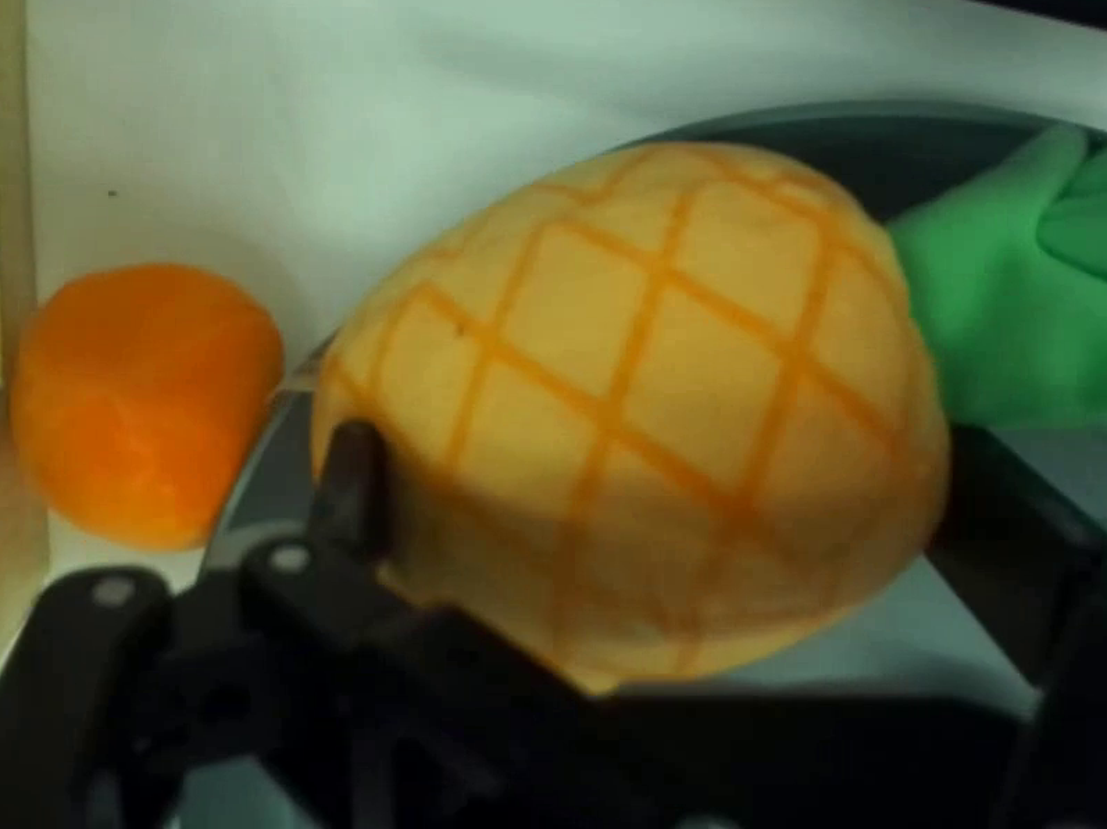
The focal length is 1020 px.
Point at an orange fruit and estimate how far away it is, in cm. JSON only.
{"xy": [147, 365], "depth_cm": 18.3}
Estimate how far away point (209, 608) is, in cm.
11.5
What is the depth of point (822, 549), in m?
0.130
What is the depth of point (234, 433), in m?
0.186
